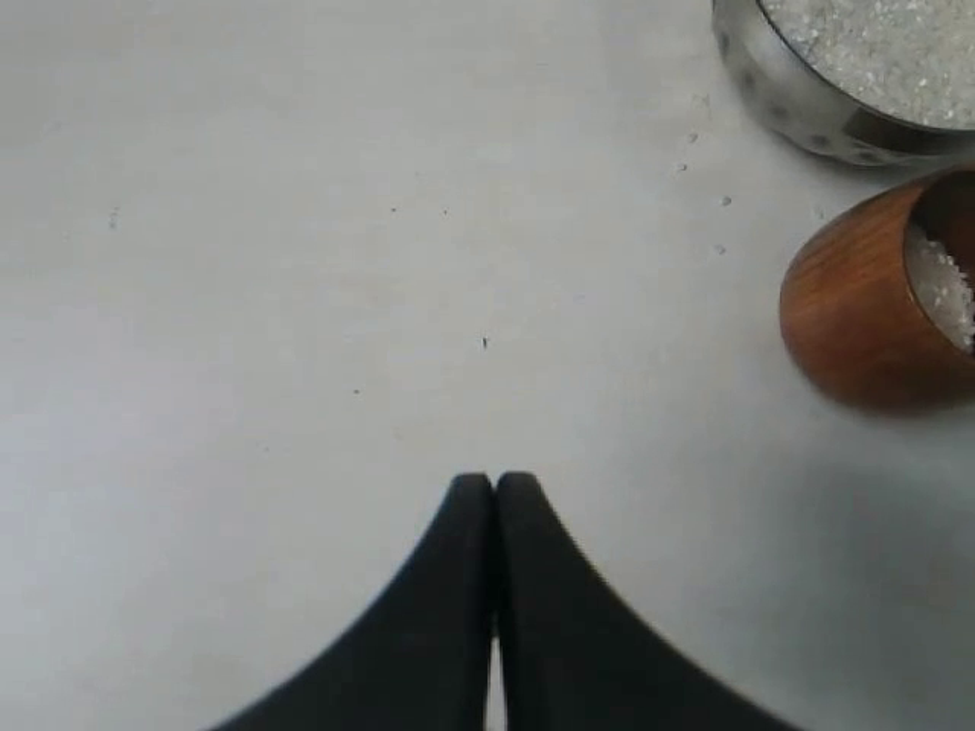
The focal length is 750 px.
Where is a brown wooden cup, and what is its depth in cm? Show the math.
Position in the image: (858, 331)
Edge pixels: (877, 197), (877, 408)
Apparent size = 408 − 197 = 211 px
Physical size ≈ 7.0 cm
Distance = focal length × physical size / apparent size = 750 × 7.0 / 211 = 24.9 cm
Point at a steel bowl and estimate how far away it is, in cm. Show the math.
Position in the image: (789, 98)
Edge pixels: (714, 34), (924, 161)
Apparent size = √((924 − 714)² + (161 − 34)²) = 245 px
Physical size ≈ 8.7 cm
Distance = focal length × physical size / apparent size = 750 × 8.7 / 245 = 26.6 cm
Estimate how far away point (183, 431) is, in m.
0.254
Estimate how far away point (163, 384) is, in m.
0.257
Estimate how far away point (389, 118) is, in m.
0.293
